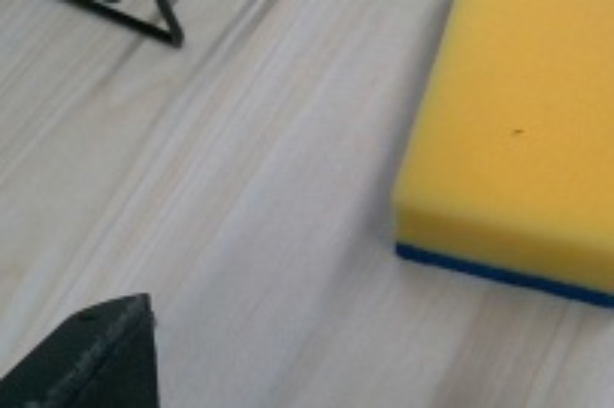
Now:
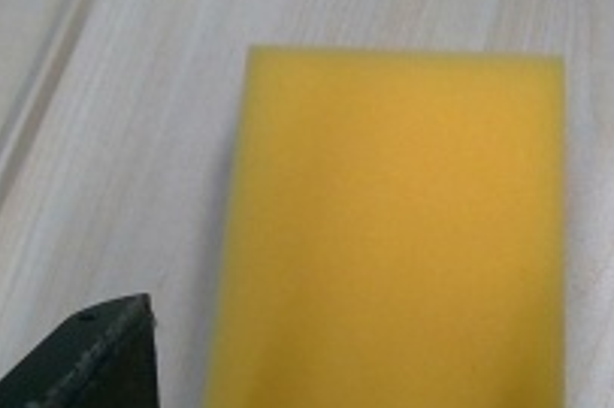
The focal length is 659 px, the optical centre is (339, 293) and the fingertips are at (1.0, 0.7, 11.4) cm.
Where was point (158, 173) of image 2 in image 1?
[384, 11]
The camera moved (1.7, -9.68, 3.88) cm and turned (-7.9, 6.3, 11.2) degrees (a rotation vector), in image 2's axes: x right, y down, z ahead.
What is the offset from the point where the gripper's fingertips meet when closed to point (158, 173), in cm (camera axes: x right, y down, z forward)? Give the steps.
Match in image 1: (384, 11)
Lens distortion: small
Without the rotation = (384, 11) rotated by (7.9, -6.3, -11.2) degrees = (243, -101)
Parallax in y = -101 − 173 = -274 px
Pixels from centre = -101 − 293 = -394 px
Depth = (focal length × move down − pixels from centre × move ahead) ÷ parallax = (659 × (-9.68) − (-394) × 3.88) ÷ (-274) = (-6379.12 − (-1528.72)) ÷ (-274) = -4850.4 ÷ (-274) = 17.7 cm
Right of the camera = (x − centre x) × depth ÷ focal length = (158 − 339) × 17.7 ÷ 659 = -4.9 cm
Down from the camera = (y − centre y) × depth ÷ focal length = (173 − 293) × 17.7 ÷ 659 = -3.2 cm
Offset = (right, down, depth) − fingertips = (-4.9, -3.2, 17.7) − (1.0, 0.7, 11.4) = (-5.9, -3.9, 6.3) cm
Between the fingers? no
